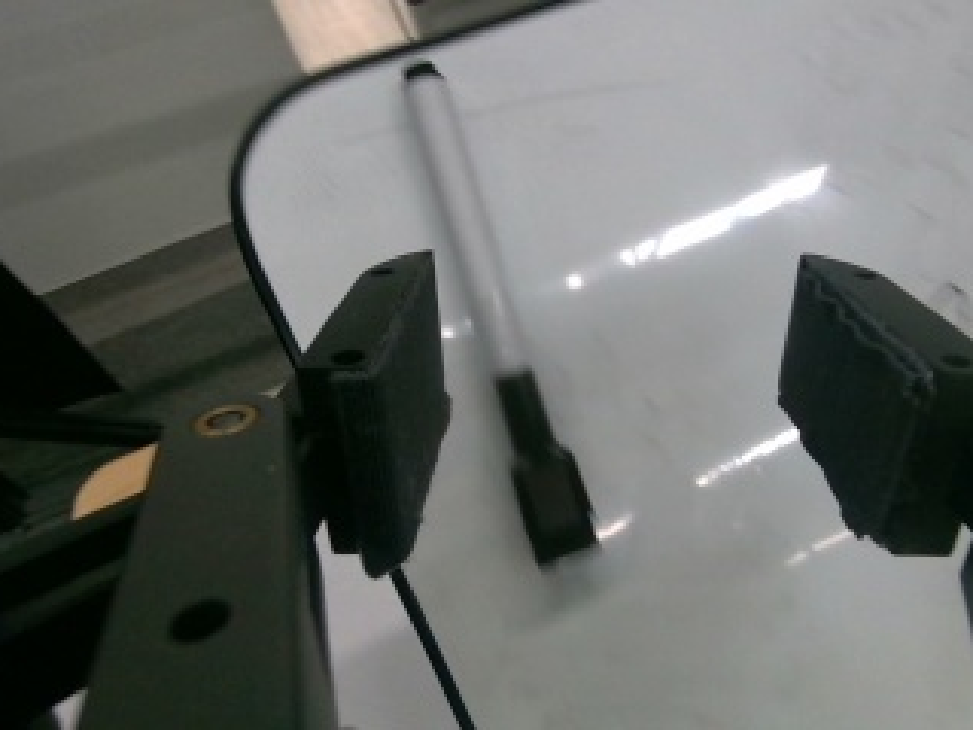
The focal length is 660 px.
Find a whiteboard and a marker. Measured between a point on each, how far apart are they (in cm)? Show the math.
Whiteboard: pixel (965, 144), depth: about 18.9 cm
Marker: pixel (545, 479), depth: about 15.9 cm
Offset in the image plane: about 15.0 cm
Depth offset = 18.9 - 15.9 = 3.0 cm
Straight-line distance = sqrt(offset in the image plane^2 + depth offset^2) = sqrt(15.0^2 + 3.0^2) = 15.3 cm
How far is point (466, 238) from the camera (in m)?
0.16
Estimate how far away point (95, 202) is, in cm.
128.3
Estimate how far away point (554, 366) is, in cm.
16.4
